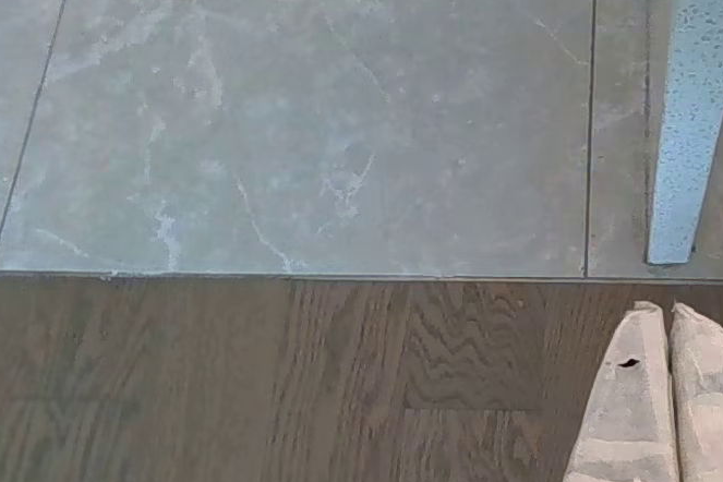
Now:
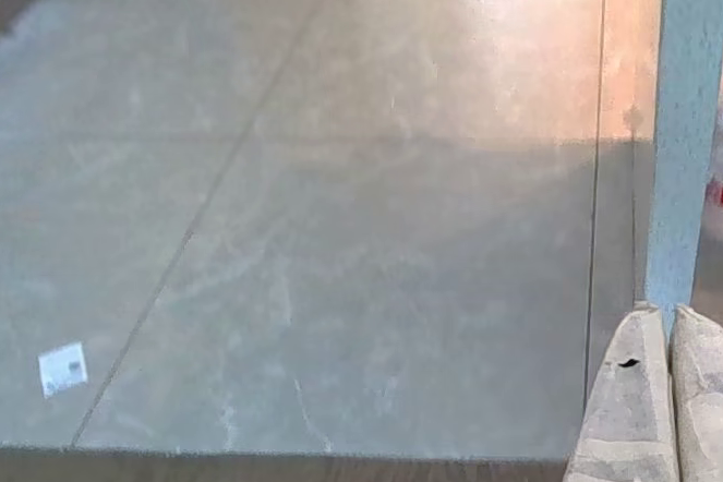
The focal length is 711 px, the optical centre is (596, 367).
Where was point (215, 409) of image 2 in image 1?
[148, 220]
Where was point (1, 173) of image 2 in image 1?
out of view
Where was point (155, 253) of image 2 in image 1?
[34, 4]
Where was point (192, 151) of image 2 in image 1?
out of view
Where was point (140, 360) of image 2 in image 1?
[47, 156]
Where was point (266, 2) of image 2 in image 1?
out of view
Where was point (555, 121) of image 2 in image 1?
out of view
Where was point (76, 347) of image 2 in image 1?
out of view
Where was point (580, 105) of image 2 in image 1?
out of view
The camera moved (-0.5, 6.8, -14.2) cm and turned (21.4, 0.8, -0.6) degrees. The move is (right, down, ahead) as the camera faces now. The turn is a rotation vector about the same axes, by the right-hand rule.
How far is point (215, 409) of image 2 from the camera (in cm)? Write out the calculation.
In image 1: (148, 220)
Lens distortion: small
Corrected for the turn = (148, 220) rotated by (-21.4, -0.8, 0.6) degrees = (138, 484)
Parallax in x = 138 - 215 = -77 px
Pixels from centre = 138 - 596 = -458 px
Depth = (focal length · move right - pixels from centre · move ahead) / parallax = (711 · (-0.5) - (-458) · (-14.2)) / (-77) = (-355.5 - 6503.6) / (-77) = -6859.1 / (-77) = 89.1 cm
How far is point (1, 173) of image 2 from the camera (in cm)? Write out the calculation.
In image 1: out of view, so can't triangulate
Depth ≈ 117.3 cm
